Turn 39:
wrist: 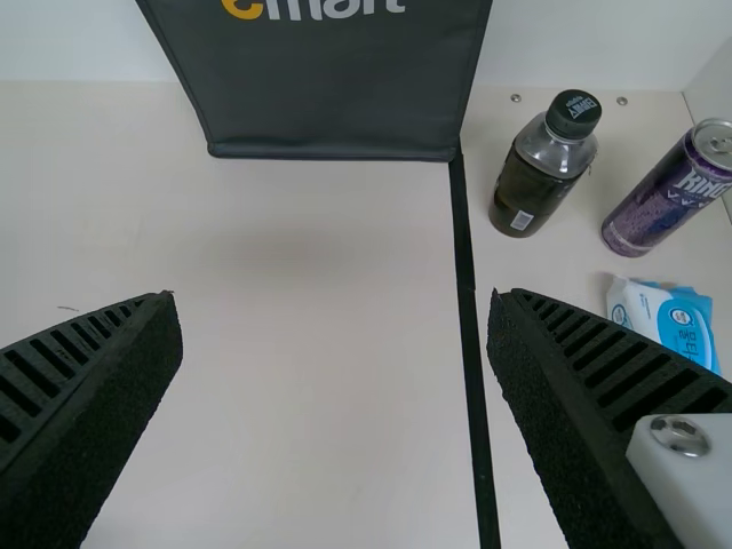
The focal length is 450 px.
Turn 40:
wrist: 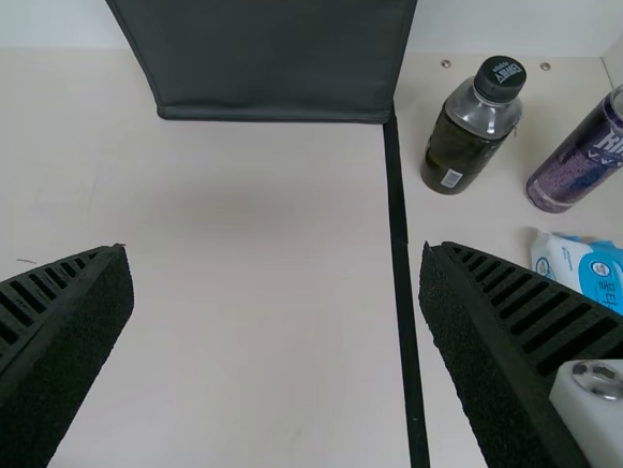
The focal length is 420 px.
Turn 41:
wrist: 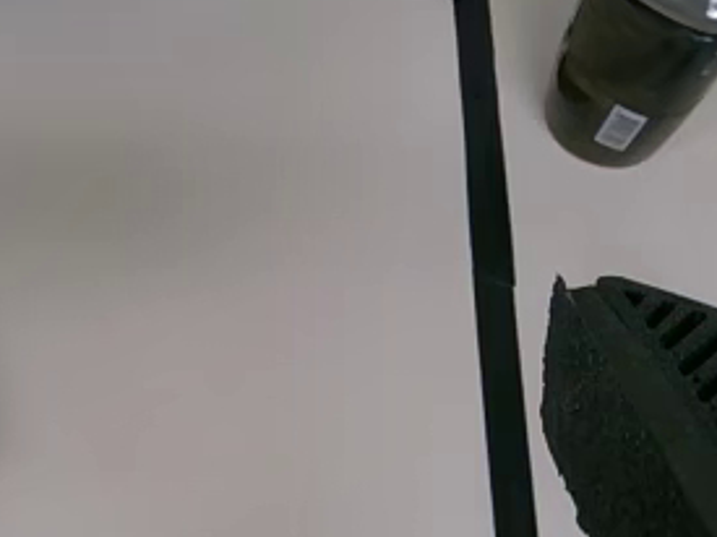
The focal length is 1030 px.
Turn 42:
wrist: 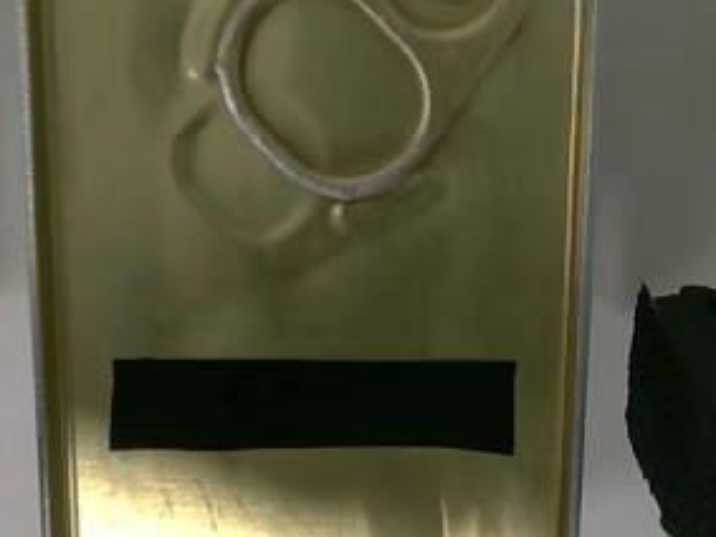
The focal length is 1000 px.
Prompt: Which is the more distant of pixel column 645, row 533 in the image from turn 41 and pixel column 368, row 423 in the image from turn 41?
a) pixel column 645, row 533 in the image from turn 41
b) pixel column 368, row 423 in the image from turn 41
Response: b)

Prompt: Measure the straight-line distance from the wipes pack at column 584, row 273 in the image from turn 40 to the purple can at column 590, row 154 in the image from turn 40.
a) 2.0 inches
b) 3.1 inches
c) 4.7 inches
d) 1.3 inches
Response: c)

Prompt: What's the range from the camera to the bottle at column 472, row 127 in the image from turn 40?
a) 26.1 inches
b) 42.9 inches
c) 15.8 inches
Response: c)

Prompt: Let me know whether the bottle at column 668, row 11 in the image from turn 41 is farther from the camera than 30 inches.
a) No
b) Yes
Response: a)

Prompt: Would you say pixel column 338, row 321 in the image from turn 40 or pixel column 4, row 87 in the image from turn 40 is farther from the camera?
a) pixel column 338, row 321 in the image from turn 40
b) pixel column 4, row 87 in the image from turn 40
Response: b)

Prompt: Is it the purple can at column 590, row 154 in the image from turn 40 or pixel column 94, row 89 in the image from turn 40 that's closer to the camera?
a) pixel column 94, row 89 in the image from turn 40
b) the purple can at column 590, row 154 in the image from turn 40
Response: b)

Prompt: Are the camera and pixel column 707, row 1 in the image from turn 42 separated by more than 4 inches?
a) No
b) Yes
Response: b)

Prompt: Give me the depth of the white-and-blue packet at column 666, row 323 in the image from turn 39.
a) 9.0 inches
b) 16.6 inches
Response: b)

